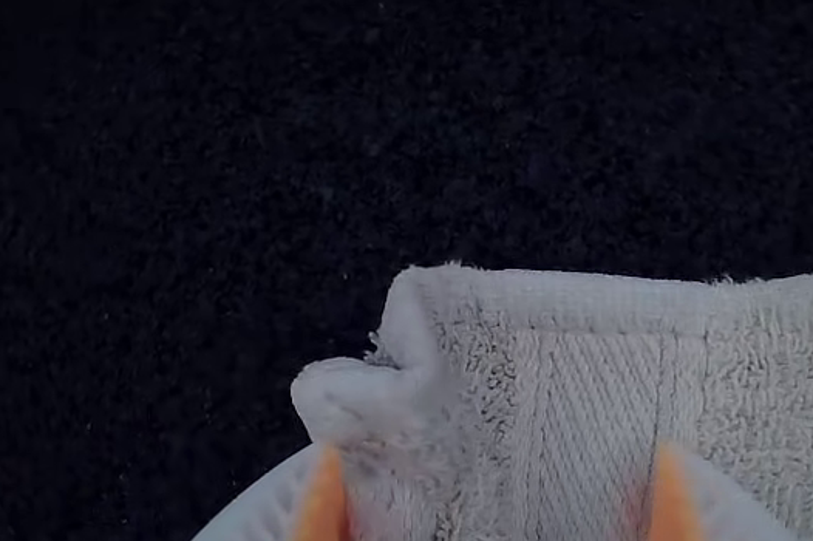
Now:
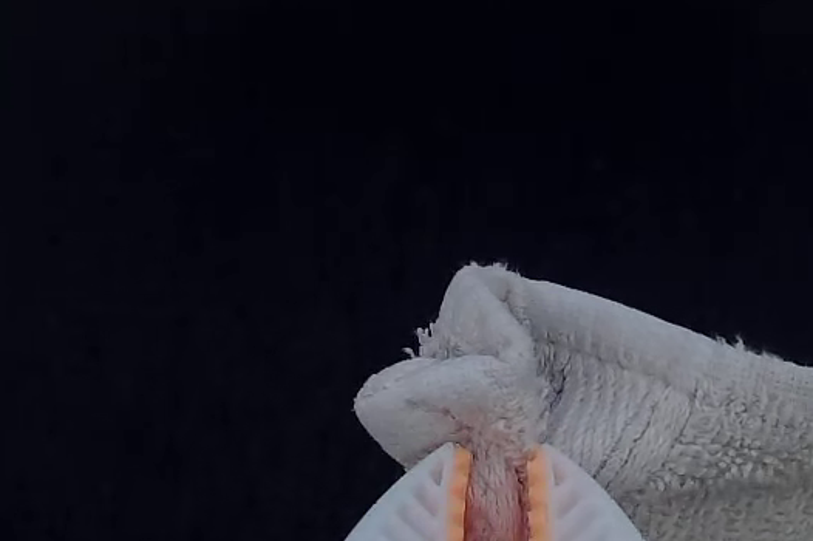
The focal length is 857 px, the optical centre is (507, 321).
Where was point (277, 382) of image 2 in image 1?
[66, 218]
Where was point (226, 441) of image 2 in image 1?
[6, 339]
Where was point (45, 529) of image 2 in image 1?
out of view
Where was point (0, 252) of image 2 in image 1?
out of view
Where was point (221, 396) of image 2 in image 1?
out of view
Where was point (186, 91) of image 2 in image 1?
out of view
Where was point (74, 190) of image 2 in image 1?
out of view
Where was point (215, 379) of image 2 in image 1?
out of view
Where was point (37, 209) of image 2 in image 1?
out of view
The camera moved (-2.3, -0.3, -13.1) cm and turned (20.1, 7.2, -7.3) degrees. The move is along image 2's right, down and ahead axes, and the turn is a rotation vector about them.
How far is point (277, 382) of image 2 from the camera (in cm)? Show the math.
Same point in image 1: (66, 218)
Lens distortion: too large to triangulate
Depth by eye ≈ 24.9 cm
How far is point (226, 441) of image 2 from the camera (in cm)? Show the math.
Same point in image 1: (6, 339)
Lens distortion: too large to triangulate
Depth by eye ≈ 23.8 cm
